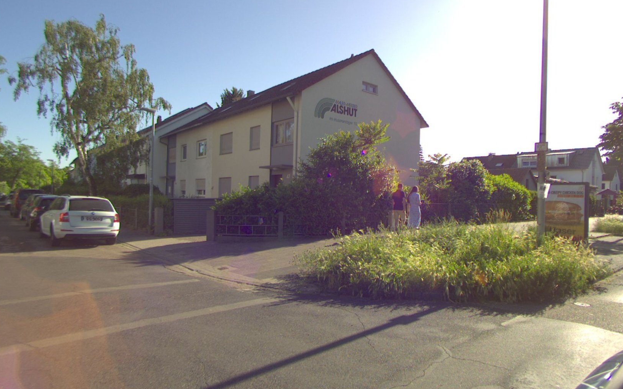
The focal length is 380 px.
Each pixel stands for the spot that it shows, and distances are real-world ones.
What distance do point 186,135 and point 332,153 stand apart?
63.7 ft

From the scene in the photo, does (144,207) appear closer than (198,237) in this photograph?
No

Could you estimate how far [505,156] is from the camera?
72.9 m

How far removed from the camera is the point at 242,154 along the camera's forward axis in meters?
22.4

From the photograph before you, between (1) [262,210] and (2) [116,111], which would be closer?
(1) [262,210]

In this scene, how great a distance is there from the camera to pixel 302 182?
41.5ft

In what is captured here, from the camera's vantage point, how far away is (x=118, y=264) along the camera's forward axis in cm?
802

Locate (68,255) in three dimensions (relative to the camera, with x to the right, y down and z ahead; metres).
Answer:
(-5.96, 1.44, 8.96)

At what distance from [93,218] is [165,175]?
2139 cm

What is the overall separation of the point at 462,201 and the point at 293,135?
349 inches

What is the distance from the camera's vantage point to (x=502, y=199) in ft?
72.6

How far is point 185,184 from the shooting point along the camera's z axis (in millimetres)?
29209

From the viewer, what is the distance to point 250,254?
374 inches

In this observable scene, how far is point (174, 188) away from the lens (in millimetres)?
31691

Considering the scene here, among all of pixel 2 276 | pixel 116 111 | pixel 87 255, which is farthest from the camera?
pixel 116 111

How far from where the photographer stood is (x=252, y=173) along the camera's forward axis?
21587 mm

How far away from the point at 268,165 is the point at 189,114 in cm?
1804

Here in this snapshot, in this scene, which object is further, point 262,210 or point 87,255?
point 262,210

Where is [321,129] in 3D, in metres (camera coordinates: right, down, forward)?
(0.46, -3.15, 19.08)

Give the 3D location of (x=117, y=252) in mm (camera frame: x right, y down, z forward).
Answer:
(-5176, 1484, 9795)

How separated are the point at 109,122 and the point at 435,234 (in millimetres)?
22854

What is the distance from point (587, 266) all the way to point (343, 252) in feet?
14.0

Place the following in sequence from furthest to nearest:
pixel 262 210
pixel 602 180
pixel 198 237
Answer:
pixel 602 180
pixel 198 237
pixel 262 210
